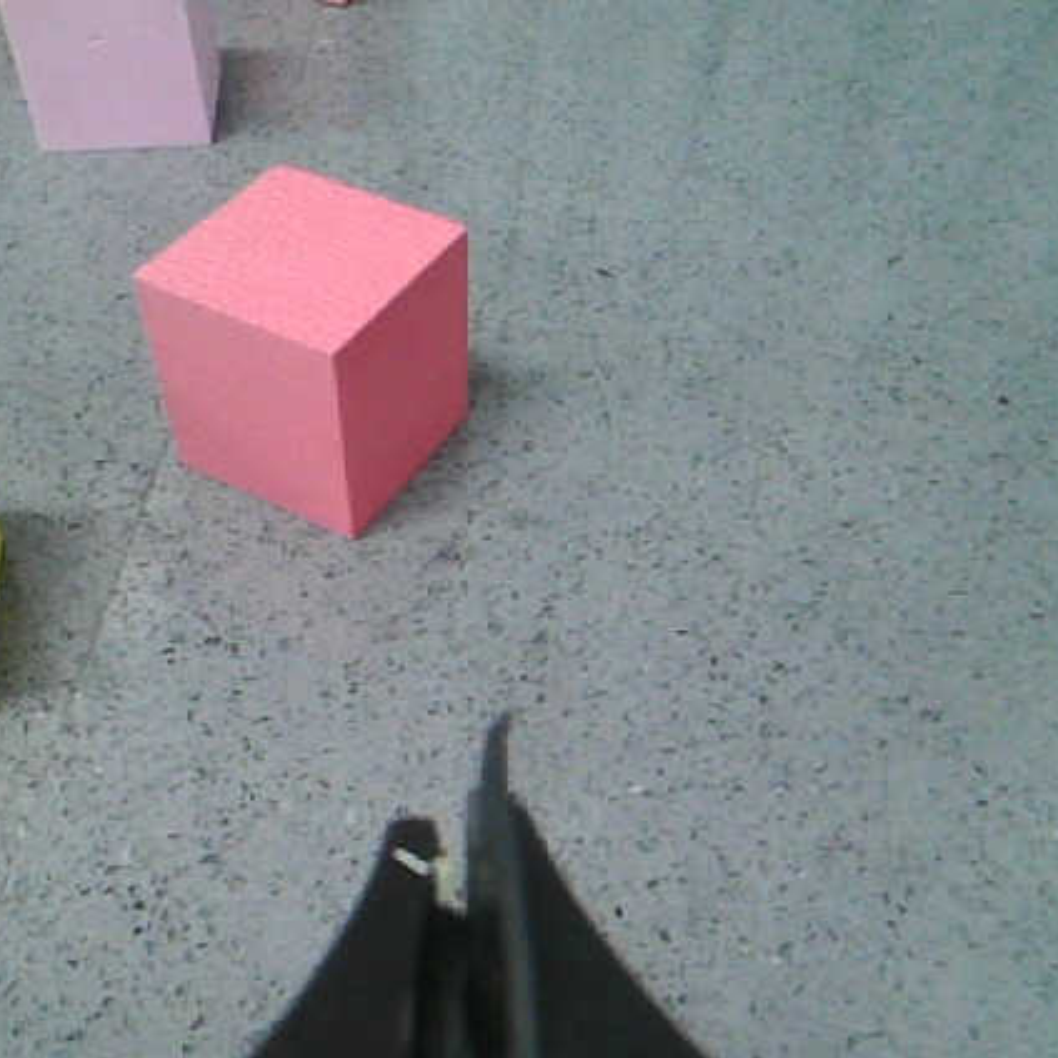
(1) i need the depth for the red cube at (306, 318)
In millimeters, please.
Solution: 287
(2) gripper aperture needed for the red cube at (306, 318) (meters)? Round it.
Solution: 0.10
